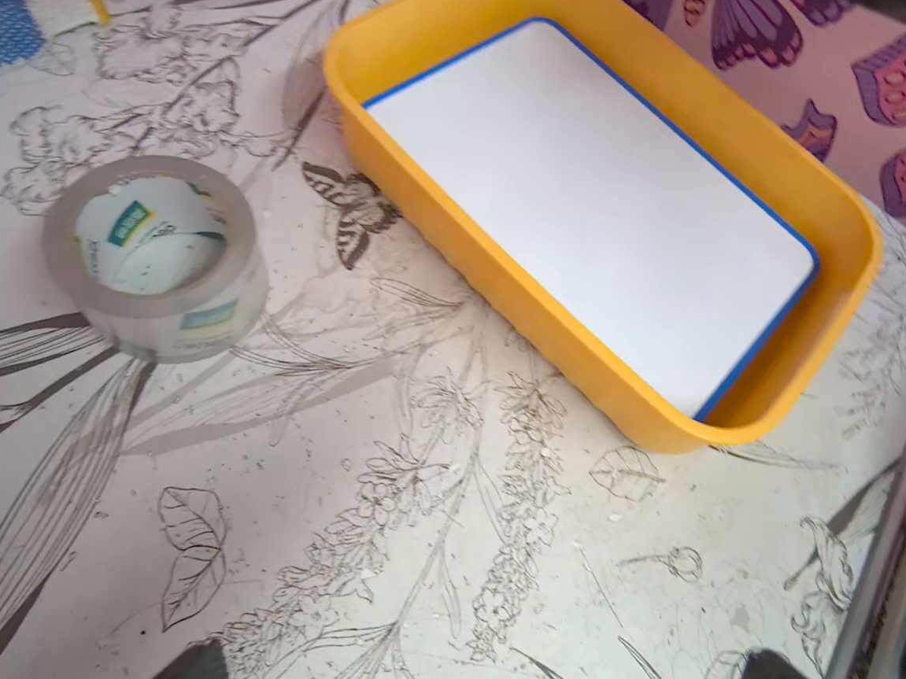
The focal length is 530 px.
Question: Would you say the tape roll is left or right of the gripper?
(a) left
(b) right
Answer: (a) left

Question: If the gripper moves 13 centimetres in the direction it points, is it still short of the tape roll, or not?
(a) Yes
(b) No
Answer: (a) Yes

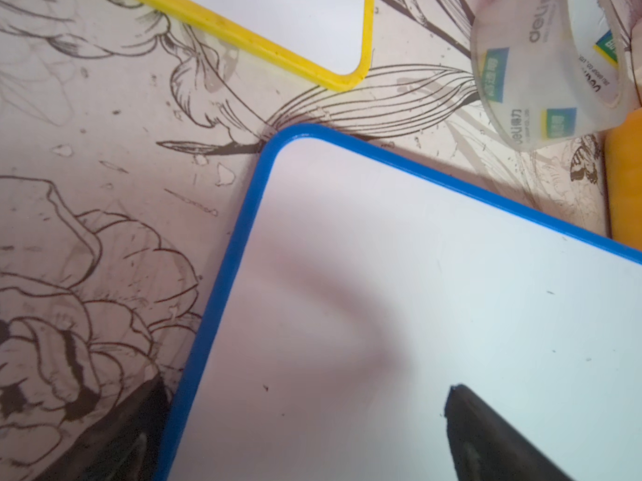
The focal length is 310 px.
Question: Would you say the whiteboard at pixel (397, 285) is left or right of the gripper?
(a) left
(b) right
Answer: (b) right

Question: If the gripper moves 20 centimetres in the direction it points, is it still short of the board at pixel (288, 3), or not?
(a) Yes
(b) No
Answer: (b) No

